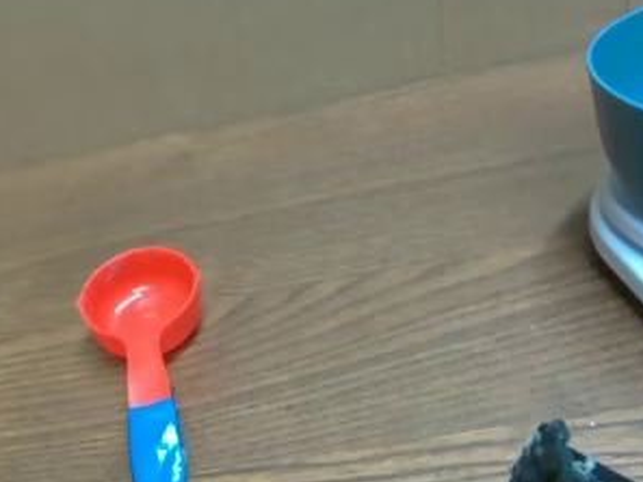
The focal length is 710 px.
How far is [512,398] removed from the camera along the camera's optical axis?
0.317 metres

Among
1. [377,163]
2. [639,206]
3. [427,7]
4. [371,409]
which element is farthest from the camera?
[427,7]

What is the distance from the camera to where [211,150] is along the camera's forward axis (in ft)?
1.841

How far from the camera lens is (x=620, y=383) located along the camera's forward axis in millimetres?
319

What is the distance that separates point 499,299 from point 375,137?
202 mm

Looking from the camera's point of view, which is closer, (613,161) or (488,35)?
(613,161)

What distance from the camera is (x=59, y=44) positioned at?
0.543 meters

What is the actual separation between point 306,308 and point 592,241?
14.6cm

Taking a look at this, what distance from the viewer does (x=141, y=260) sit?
380 millimetres

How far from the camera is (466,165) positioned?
0.484 metres

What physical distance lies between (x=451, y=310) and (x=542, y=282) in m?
0.049

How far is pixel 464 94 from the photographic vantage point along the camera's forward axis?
579 mm

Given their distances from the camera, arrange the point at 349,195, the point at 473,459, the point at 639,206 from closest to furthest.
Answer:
the point at 473,459 < the point at 639,206 < the point at 349,195

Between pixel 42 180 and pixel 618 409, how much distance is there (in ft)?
1.474

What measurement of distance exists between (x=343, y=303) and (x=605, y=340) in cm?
12.1

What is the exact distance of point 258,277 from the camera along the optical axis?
408 mm

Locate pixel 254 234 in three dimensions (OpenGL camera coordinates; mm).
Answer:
(-44, 4, -450)

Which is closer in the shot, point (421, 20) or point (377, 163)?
point (377, 163)

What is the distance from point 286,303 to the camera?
1.268 ft

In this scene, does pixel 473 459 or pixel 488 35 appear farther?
pixel 488 35

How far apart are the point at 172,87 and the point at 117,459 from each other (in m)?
0.357

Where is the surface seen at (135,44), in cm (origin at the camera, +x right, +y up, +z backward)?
(-15.2, 16.1, -55.5)

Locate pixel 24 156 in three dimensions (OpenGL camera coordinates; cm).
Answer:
(-26.2, 7.5, -58.6)
